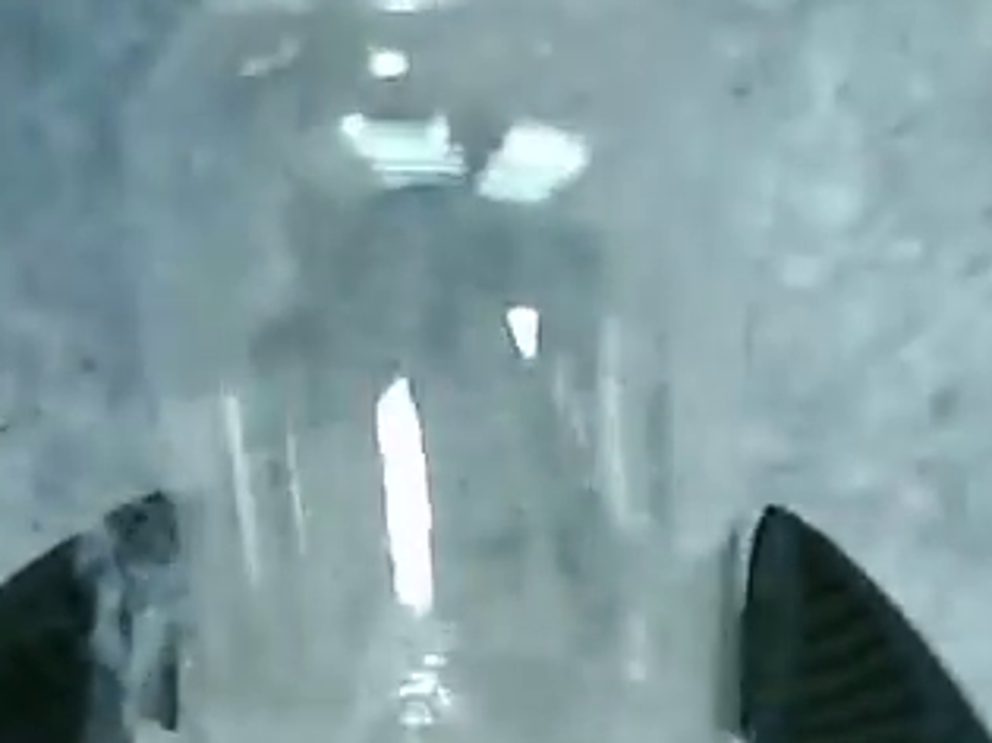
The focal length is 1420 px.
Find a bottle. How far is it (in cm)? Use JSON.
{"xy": [429, 136], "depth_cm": 10.8}
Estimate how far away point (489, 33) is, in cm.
10.5
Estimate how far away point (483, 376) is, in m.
0.11
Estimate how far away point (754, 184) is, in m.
0.12
